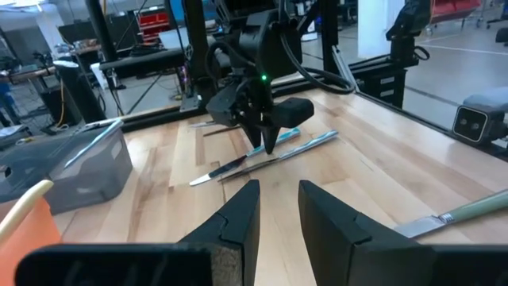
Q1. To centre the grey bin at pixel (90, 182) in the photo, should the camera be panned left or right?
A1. Left

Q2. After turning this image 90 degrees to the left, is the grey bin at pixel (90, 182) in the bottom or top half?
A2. Bottom

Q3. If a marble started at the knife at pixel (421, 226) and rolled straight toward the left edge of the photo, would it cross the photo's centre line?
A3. Yes

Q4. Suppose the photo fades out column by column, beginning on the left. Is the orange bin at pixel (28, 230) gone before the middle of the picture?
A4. Yes

